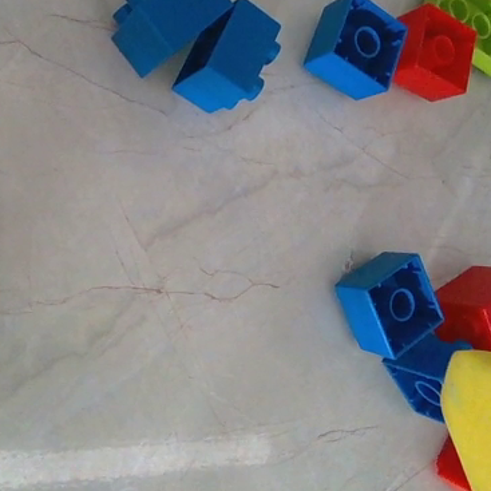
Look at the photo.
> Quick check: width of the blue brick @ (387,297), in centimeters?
approx. 3.7 cm
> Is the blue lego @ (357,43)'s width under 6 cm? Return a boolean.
true
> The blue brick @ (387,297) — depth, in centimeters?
approx. 21.0 cm
